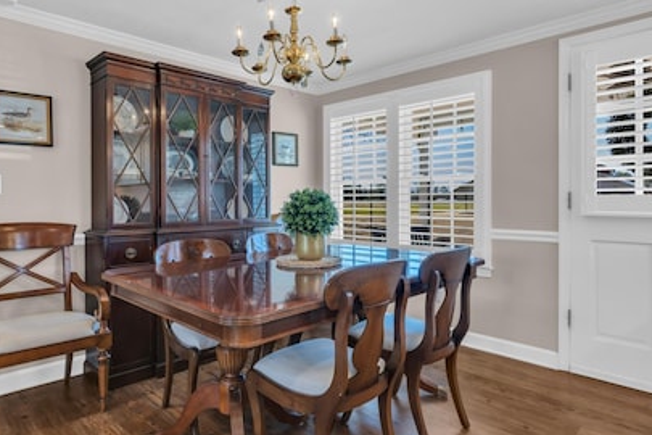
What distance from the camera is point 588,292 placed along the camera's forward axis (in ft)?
9.90

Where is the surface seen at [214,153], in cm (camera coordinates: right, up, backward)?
(-88, 50, -338)

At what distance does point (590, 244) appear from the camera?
2994mm

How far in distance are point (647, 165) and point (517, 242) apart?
36.4 inches

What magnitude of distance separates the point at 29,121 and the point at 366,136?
275cm

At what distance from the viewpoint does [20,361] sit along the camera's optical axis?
223cm

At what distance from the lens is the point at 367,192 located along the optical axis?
425 centimetres

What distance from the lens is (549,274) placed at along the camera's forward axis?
3.16m

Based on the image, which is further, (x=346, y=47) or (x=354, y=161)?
(x=354, y=161)

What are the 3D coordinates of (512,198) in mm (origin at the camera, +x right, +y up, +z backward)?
(1356, 147, -3297)

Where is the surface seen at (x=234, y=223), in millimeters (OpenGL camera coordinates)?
(-742, -36, -3492)

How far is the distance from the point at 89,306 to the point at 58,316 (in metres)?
0.46

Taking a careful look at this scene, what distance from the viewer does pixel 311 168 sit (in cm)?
466

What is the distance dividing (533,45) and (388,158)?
144cm

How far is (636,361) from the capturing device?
286cm

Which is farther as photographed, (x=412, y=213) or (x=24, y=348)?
(x=412, y=213)

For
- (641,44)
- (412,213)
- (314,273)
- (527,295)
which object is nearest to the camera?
(314,273)

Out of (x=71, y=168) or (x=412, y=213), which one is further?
(x=412, y=213)

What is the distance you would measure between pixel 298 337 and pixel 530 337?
1.66 meters

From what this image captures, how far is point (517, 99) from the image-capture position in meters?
3.22

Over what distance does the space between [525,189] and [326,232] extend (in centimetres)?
171

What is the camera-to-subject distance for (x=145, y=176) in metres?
3.01

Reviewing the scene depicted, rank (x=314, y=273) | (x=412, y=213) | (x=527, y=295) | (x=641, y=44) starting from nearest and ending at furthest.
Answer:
1. (x=314, y=273)
2. (x=641, y=44)
3. (x=527, y=295)
4. (x=412, y=213)
